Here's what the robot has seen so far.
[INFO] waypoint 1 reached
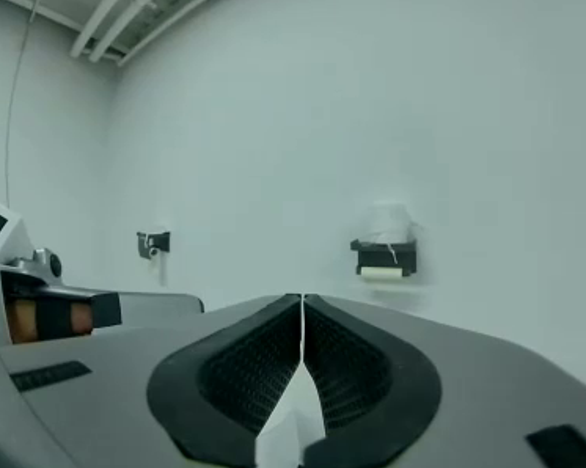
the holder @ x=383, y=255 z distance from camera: 574 millimeters
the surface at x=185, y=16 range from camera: 1147 millimeters
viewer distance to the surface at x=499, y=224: 495 millimeters
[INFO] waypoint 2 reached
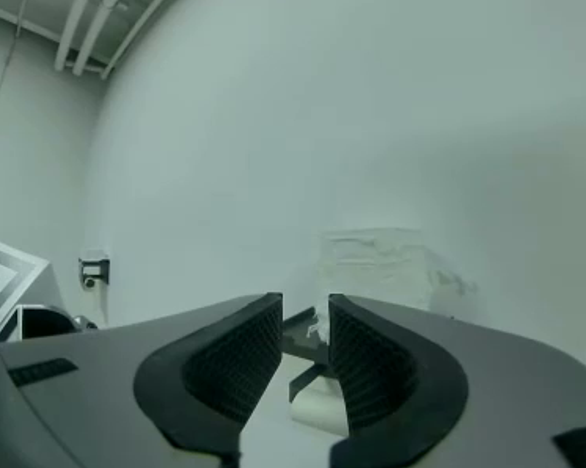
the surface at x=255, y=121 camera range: 383 millimeters
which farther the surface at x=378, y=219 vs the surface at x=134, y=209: The surface at x=134, y=209
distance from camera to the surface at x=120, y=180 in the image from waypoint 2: 831 millimeters
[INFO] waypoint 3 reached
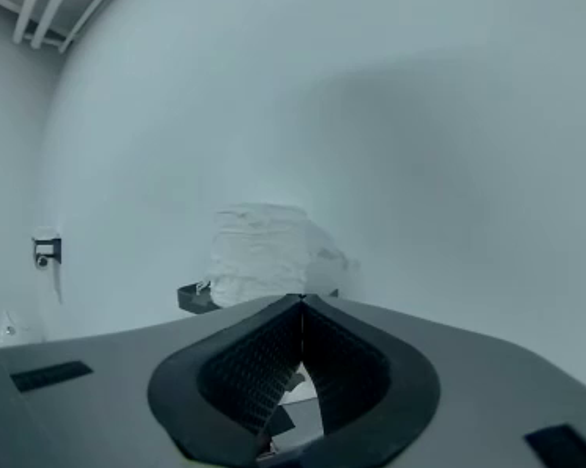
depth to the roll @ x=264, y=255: 221 millimeters
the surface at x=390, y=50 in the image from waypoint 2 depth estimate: 241 millimeters
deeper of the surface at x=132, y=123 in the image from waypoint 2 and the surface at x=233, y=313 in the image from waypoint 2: The surface at x=132, y=123 in the image from waypoint 2
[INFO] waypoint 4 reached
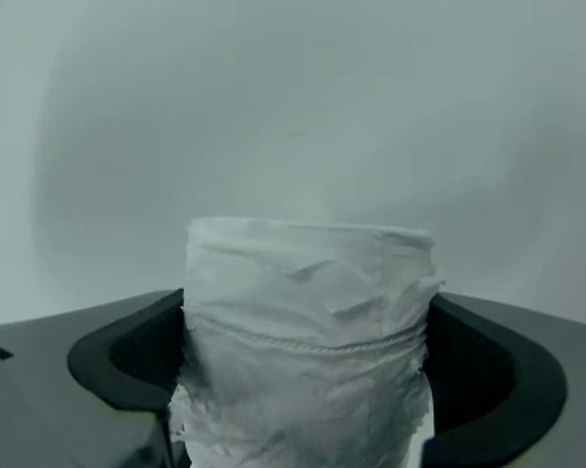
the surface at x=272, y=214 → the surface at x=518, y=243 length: 209 millimeters
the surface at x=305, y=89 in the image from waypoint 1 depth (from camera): 737 millimeters
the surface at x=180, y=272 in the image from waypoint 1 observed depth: 1121 millimeters
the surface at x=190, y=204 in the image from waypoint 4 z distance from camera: 180 millimeters
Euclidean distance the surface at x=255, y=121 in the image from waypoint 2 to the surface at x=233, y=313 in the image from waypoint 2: 370 millimeters
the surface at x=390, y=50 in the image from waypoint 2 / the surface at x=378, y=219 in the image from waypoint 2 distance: 232 millimeters
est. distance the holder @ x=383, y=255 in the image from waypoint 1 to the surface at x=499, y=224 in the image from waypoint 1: 324 millimeters
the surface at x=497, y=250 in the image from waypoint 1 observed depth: 505 millimeters
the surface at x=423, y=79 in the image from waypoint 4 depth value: 135 millimeters
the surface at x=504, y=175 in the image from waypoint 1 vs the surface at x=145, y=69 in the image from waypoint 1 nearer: The surface at x=504, y=175 in the image from waypoint 1
